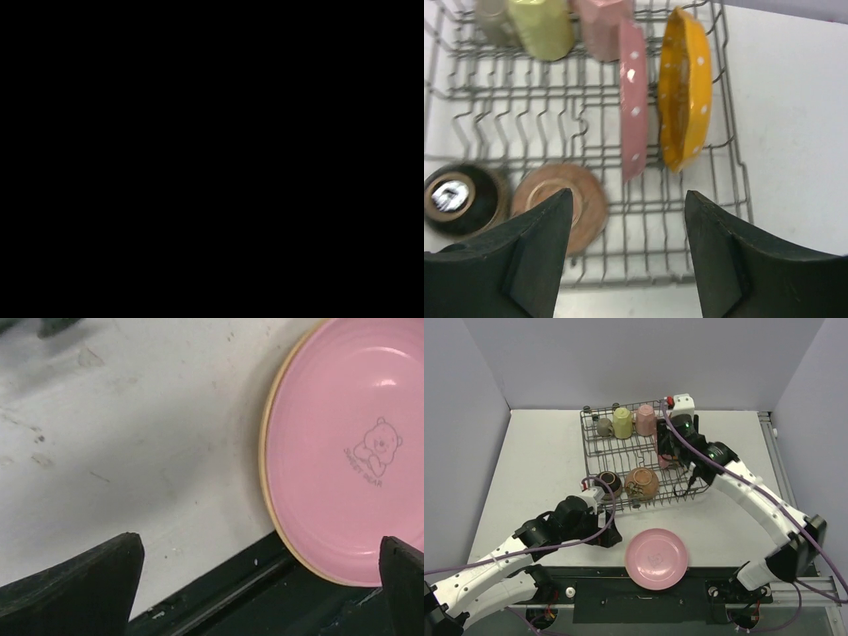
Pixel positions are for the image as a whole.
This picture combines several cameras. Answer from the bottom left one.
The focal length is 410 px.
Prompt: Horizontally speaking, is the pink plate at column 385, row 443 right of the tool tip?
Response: yes

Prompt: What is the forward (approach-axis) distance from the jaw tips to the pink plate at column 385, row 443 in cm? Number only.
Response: 14.6

